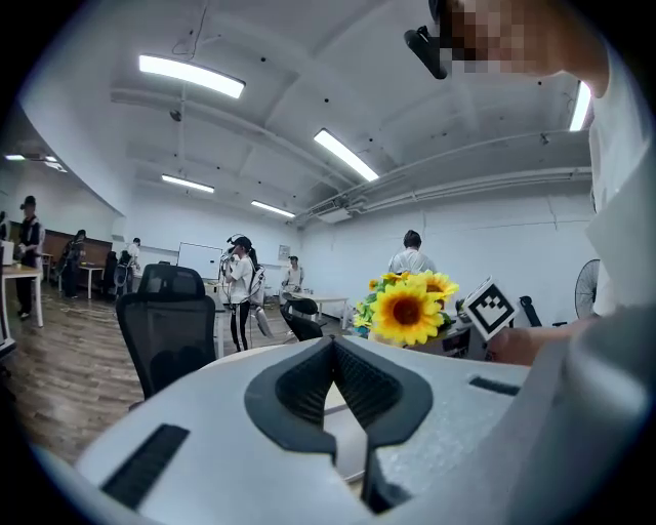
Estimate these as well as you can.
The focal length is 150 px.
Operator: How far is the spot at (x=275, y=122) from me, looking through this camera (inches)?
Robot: 83.4 inches
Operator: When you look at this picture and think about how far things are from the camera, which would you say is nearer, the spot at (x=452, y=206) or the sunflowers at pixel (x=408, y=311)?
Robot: the sunflowers at pixel (x=408, y=311)
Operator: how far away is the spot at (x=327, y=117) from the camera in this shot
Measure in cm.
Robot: 207.3 centimeters
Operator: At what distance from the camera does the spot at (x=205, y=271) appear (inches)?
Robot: 154.3 inches
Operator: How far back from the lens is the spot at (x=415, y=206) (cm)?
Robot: 318.6 centimeters
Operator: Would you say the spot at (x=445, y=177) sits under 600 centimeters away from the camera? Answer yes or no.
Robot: yes
